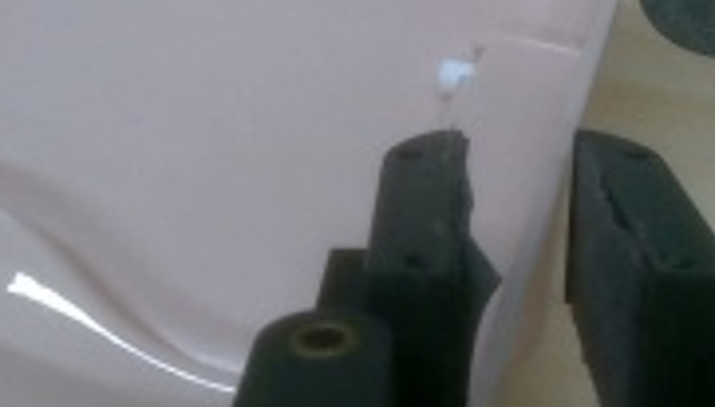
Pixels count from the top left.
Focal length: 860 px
Measured in 3D, the distance from the point at x=586, y=219 to the point at x=199, y=239 is 8.0 cm.
From the lens, the point at x=199, y=239 is about 15.1 cm away.
The z-distance from the camera to the point at x=148, y=17 is 17.7 cm.
Checking the point at x=586, y=219 against the point at x=238, y=33, the farther from the camera turns out to be the point at x=238, y=33.
Seen from the camera, the point at x=400, y=254 lies at a depth of 7.7 cm.
The point at x=199, y=53 sits 17.1 cm from the camera.
The photo places the point at x=424, y=203 at a depth of 8.5 cm.
